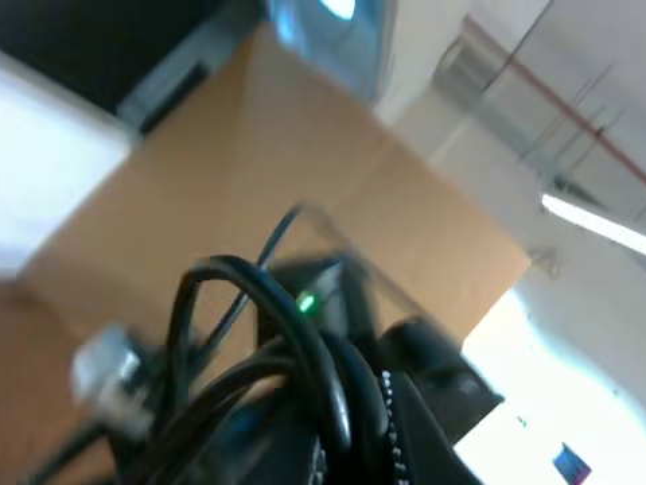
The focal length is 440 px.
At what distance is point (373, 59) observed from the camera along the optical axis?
215.7 centimetres

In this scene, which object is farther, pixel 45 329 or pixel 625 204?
pixel 625 204

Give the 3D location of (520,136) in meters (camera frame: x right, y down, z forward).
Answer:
(1.496, -0.803, 3.190)

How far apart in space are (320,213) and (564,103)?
107.64 inches

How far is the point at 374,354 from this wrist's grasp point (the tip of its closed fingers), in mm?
182

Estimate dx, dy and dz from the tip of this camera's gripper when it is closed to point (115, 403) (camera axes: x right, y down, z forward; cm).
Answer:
(-10.2, 3.9, 11.2)

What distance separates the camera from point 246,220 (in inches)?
37.46

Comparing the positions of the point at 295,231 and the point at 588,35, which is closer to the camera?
the point at 295,231

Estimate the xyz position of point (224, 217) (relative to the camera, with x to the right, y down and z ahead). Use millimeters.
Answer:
(-208, -53, 955)

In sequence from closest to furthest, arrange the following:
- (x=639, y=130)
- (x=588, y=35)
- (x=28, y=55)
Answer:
(x=28, y=55)
(x=588, y=35)
(x=639, y=130)

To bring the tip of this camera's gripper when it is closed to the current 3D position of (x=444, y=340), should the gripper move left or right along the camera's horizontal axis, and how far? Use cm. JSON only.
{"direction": "right", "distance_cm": 7.7}

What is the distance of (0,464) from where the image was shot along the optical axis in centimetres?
60.3

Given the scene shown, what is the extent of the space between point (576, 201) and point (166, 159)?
2.99m

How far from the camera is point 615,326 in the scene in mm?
3279

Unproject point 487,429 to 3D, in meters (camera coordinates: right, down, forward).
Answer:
(0.107, 0.121, 0.273)

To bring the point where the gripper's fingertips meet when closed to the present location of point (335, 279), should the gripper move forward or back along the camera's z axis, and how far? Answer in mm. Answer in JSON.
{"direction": "forward", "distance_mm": 167}

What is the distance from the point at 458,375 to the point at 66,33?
83.4 centimetres

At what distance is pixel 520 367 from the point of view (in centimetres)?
333.6

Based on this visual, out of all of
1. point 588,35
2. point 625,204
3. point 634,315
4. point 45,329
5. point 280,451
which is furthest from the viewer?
point 634,315

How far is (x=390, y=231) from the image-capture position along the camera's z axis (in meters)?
0.93

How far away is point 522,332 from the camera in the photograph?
335.9 centimetres

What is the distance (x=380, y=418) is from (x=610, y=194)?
354.9 centimetres

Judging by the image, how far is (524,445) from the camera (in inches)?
12.40

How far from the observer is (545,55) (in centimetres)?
267.6

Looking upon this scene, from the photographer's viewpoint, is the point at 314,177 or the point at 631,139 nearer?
the point at 314,177

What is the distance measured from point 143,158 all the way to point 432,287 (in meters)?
0.68

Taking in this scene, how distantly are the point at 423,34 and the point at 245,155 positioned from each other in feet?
5.21
